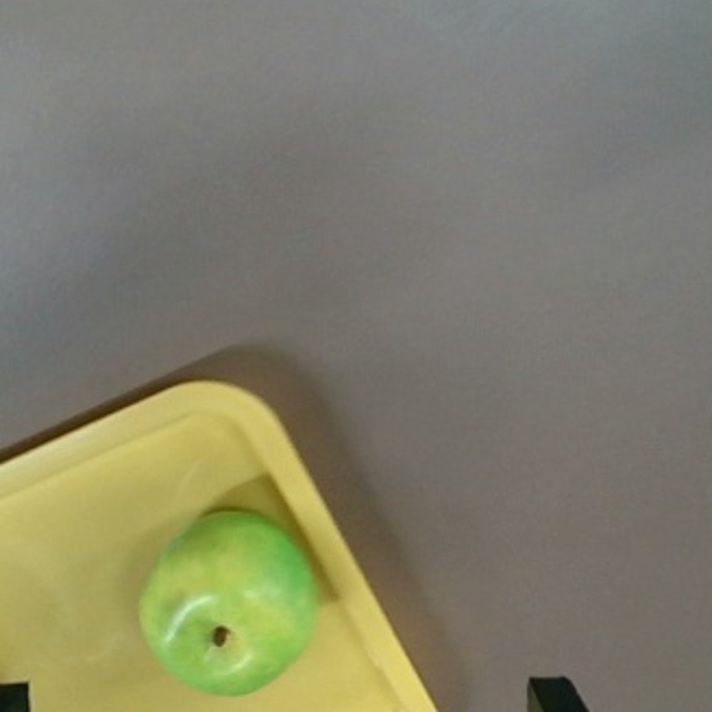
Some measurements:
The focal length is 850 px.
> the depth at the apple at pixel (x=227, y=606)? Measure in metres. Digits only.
0.370
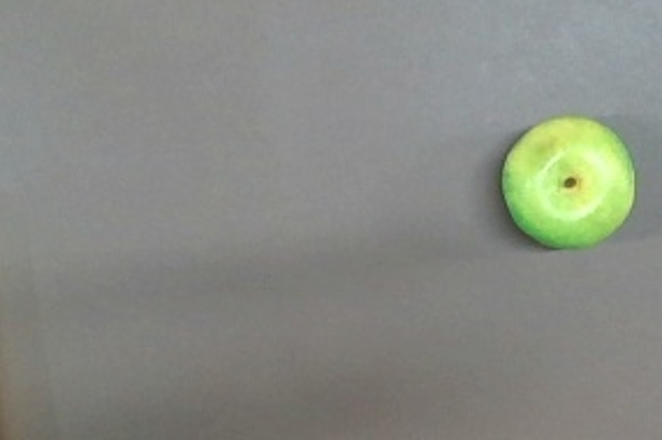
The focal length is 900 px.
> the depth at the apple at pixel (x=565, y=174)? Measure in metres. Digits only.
0.533
